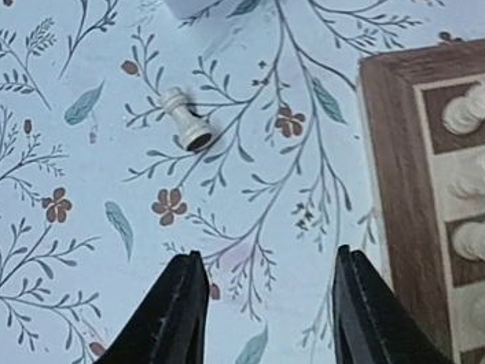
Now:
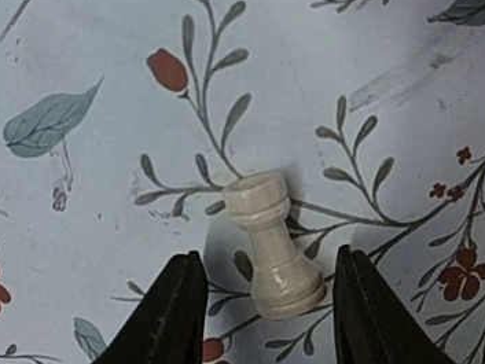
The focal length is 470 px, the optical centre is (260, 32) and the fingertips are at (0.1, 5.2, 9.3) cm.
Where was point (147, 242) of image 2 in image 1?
[134, 144]
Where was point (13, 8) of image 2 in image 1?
[63, 65]
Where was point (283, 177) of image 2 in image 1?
[184, 95]
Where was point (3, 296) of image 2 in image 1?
[67, 206]
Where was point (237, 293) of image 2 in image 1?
[179, 157]
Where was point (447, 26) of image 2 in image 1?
[236, 17]
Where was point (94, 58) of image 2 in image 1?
[99, 72]
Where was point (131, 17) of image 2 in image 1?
[112, 52]
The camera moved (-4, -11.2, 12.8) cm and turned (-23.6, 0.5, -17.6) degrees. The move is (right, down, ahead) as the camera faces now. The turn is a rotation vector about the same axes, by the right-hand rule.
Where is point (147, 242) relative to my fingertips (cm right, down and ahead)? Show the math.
Match in image 1: (134, 144)
Lens distortion: noticeable, but triangulation still works here
With the camera's turn undone = (134, 144) rotated by (23.6, -0.5, 17.6) degrees = (131, -94)
Shift in y = -94 - 242 = -336 px
Pixels from centre = -94 - 32 = -126 px
Depth = (focal length * move down - pixels from centre * move ahead) / shift = (470 * (-11.2) - (-126) * 12.8) / (-336) = (-5264 - (-1612.8)) / (-336) = -3651.2 / (-336) = 10.9 cm
Right of the camera ~ -2.9 cm
Down from the camera ~ 5.3 cm
From the fingertips = (right, down, depth) - fingertips = (-2.9, 5.3, 10.9) - (0.1, 5.2, 9.3) = (-3.0, 0.1, 1.6) cm
Between the fingers? maybe
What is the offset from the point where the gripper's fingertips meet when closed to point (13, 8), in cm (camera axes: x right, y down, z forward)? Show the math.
Match in image 1: (63, 65)
Lens distortion: noticeable, but triangulation still works here
With the camera's turn undone = (63, 65) rotated by (23.6, -0.5, 17.6) degrees = (72, -203)
Shift in y = -203 - 8 = -211 px
Pixels from centre = -203 - 32 = -235 px
Depth = (focal length * move down - pixels from centre * move ahead) / shift = (470 * (-11.2) - (-235) * 12.8) / (-211) = (-5264 - (-3008)) / (-211) = -2256 / (-211) = 10.7 cm
Right of the camera ~ -6.2 cm
Down from the camera ~ -0.6 cm
From the fingertips = (right, down, depth) - fingertips = (-6.2, -0.6, 10.7) - (0.1, 5.2, 9.3) = (-6.3, -5.8, 1.4) cm
Between the fingers? no
